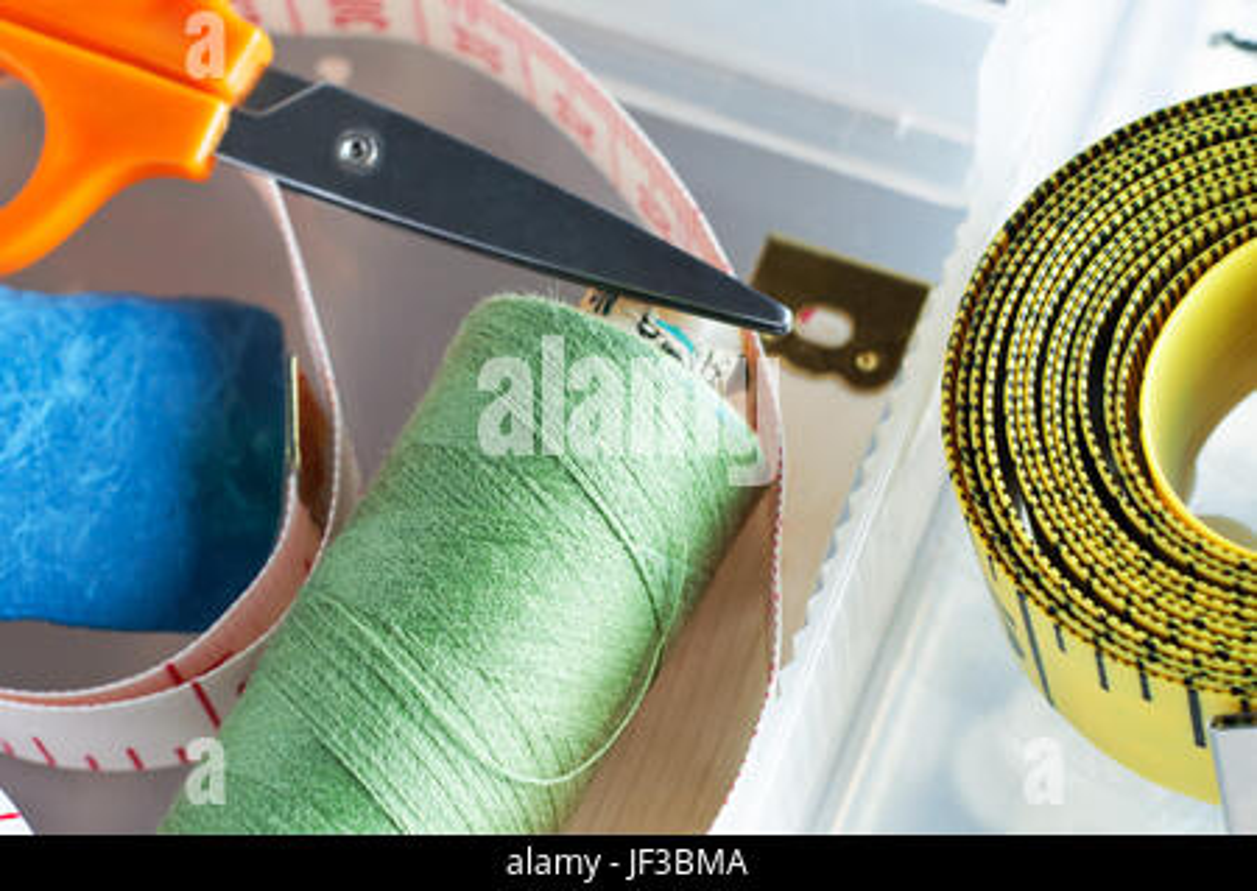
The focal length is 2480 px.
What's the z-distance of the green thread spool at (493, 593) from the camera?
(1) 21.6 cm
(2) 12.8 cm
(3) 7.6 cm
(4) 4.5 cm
(1)
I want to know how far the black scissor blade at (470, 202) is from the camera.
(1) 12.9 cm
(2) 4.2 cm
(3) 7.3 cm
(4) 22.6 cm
(4)
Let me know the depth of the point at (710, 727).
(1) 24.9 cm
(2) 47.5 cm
(1)
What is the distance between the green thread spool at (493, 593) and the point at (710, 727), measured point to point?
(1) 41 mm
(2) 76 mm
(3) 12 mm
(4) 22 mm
(1)
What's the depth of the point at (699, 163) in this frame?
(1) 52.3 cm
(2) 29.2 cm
(2)
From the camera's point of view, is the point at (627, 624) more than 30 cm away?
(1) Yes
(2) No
(2)
